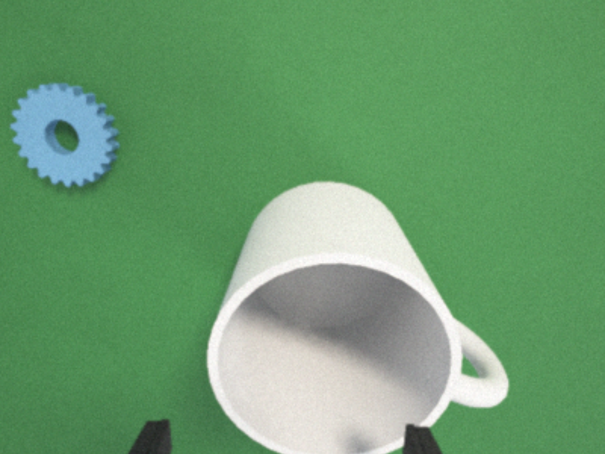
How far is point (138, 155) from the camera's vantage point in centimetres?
19.4

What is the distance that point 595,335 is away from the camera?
222 mm

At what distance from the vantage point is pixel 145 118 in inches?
7.43

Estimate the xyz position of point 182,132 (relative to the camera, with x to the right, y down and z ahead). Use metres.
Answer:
(-0.053, -0.042, 0.190)

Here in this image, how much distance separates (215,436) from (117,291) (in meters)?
0.106

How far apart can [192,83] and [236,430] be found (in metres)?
0.192

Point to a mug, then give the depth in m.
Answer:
(339,332), 0.214 m

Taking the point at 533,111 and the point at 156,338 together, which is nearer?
the point at 533,111

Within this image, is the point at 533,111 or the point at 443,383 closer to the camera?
the point at 443,383

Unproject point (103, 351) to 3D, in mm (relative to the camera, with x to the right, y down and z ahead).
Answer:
(-109, 68, 230)

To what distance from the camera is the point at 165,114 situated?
188 millimetres

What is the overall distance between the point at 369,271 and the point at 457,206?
51mm

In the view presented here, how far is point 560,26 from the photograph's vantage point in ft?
0.573

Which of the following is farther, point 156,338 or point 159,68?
point 156,338

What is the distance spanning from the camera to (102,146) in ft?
0.606

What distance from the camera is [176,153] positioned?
7.62 inches

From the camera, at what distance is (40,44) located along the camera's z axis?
0.179 m

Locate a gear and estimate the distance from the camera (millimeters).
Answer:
(44,143), 185 millimeters
